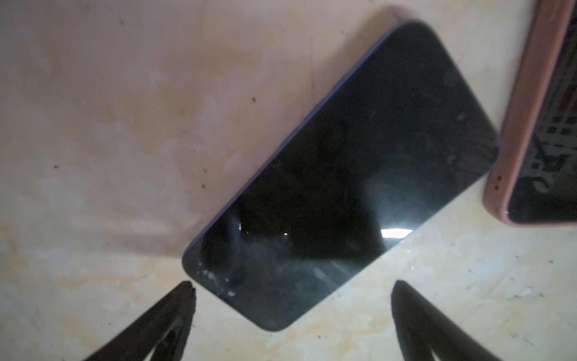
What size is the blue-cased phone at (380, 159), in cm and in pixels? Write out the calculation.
Physical size ≈ 14.8 cm
Opposite edges: (232, 307), (463, 77)
Apparent size = √((463 - 232)² + (307 - 77)²) = 326 px
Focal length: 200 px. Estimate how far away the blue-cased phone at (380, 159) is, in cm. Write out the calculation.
Distance = focal length × physical size / apparent size = 200 × 14.8 / 326 = 9.1 cm
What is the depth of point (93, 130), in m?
0.091
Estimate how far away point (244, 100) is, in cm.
8.9
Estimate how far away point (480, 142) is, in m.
0.087
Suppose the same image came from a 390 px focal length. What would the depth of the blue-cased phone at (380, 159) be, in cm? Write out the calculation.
Distance = focal length × physical size / apparent size = 390 × 14.8 / 326 = 17.7 cm
